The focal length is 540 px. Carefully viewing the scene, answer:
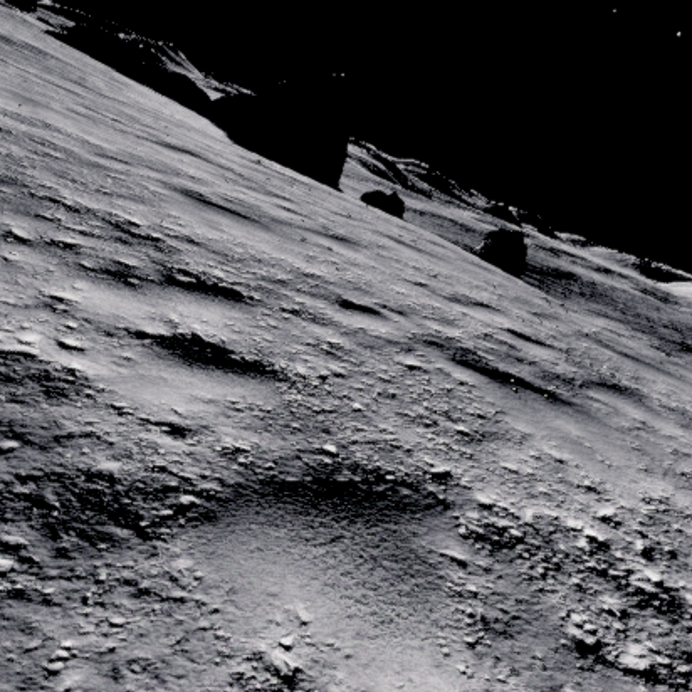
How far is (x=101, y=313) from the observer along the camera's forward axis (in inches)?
113

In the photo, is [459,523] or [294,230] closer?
[459,523]

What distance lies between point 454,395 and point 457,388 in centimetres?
15

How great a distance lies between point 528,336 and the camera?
5.99 metres

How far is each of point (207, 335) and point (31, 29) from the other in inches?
1379

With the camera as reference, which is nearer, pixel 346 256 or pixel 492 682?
pixel 492 682

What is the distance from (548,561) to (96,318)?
237 centimetres

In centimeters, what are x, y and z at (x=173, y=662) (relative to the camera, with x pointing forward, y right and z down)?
(123, -39, 73)

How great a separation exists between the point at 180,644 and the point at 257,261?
3899 millimetres

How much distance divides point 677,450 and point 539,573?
2.72 m

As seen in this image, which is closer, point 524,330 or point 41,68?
point 524,330

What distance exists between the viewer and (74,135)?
24.7ft

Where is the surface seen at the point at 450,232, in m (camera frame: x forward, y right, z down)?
(66.35, 13.20, -13.69)

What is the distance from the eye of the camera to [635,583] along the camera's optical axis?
2057mm

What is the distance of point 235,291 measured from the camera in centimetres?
390

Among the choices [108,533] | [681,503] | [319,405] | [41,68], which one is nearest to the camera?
[108,533]

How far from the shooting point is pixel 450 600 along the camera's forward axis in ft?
5.45

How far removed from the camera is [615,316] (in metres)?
56.5

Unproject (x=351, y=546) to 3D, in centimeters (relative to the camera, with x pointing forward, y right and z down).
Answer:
(177, 3, 68)

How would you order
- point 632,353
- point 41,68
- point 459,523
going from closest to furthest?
point 459,523
point 632,353
point 41,68

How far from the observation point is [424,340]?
14.3 feet

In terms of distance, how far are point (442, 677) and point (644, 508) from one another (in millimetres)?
1969

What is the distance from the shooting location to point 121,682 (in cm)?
116
